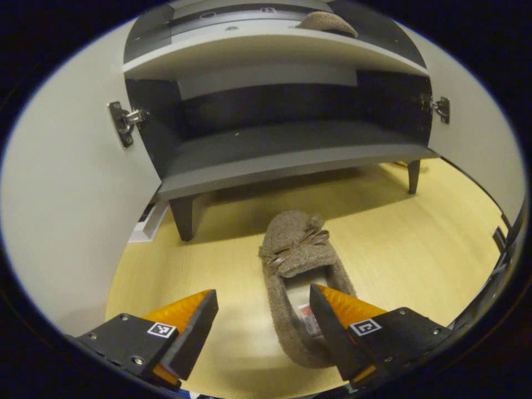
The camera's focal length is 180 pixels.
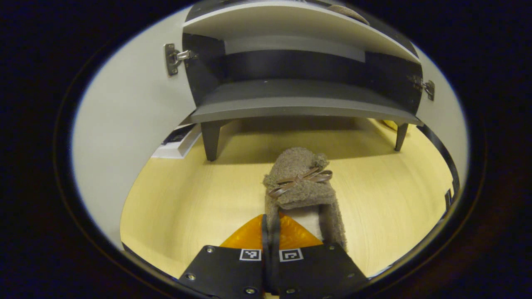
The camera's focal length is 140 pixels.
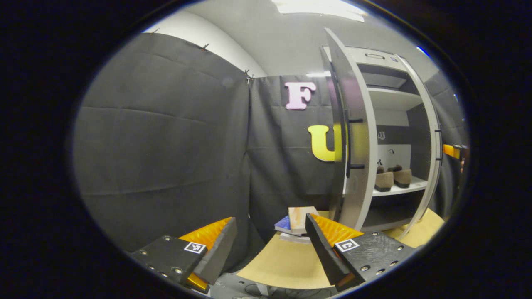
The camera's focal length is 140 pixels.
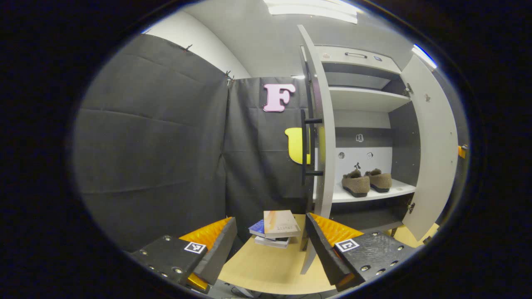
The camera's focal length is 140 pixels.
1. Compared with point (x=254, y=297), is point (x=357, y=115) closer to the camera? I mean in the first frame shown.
no
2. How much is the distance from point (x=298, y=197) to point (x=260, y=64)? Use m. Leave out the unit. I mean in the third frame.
2.943
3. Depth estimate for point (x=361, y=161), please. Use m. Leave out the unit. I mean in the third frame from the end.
0.247
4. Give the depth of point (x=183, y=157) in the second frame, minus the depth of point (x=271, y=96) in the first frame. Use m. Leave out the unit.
-0.064
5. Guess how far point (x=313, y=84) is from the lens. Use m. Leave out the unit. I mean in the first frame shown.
0.344
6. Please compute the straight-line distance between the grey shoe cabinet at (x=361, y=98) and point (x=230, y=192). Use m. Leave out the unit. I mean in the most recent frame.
1.171
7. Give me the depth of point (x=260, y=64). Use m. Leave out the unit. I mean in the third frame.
2.340
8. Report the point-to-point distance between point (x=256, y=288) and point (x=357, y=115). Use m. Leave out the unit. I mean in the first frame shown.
0.537
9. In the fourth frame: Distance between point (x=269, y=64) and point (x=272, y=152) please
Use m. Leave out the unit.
2.457
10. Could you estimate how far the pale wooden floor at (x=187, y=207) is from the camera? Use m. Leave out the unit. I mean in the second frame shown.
0.193
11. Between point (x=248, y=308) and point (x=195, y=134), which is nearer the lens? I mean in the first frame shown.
point (x=248, y=308)
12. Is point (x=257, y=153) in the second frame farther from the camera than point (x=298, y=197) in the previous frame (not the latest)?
no
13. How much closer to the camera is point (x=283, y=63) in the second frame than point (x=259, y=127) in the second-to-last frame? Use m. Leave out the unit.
0.812
